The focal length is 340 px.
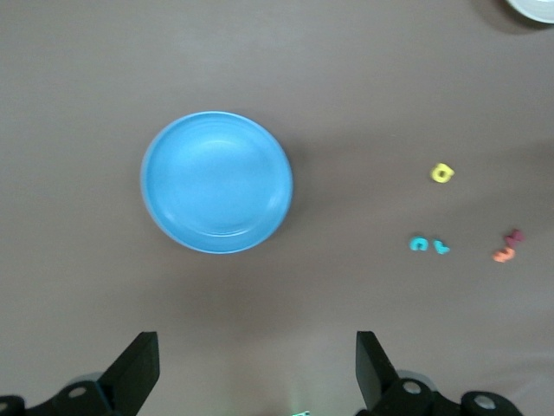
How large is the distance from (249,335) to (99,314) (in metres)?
0.24

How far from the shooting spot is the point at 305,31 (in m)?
0.42

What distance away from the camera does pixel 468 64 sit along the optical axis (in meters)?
0.45

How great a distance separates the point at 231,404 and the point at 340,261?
342mm

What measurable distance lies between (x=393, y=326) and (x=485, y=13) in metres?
0.48

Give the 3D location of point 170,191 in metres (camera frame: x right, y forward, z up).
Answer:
(-0.153, 0.467, 0.028)

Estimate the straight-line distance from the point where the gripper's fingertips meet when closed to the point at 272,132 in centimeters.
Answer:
33.9

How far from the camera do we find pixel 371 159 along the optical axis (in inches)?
18.92

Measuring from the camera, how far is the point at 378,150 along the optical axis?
1.563ft

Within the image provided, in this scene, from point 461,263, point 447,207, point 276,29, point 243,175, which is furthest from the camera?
point 461,263

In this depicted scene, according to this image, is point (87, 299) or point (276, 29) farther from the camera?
point (87, 299)

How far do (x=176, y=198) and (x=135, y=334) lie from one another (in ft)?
0.82

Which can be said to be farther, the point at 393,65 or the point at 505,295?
the point at 505,295

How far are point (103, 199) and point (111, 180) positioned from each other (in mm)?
31

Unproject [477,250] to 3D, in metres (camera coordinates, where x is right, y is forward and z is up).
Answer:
(0.324, 0.545, -0.064)

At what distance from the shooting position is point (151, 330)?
0.55m

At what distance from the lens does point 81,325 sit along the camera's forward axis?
534 mm

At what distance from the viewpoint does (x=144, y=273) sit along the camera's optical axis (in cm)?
51.3

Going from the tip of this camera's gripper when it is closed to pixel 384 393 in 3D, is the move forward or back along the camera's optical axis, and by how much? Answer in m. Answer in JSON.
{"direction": "back", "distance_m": 0.057}

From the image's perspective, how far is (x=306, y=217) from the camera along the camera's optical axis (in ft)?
1.65

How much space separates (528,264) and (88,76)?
28.50 inches

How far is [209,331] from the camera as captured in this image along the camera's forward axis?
55.6cm

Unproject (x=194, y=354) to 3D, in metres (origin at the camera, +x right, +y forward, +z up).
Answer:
(-0.145, 0.569, -0.244)

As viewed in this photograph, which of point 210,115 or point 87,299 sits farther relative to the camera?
point 87,299

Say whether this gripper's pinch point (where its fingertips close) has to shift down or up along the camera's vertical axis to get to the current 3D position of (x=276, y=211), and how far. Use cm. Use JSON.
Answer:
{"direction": "up", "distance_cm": 6.2}

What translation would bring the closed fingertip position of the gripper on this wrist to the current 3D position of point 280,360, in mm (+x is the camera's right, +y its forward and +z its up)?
(12, 423, -200)

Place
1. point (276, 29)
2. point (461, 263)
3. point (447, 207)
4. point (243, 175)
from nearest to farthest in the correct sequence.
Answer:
point (276, 29) < point (243, 175) < point (447, 207) < point (461, 263)
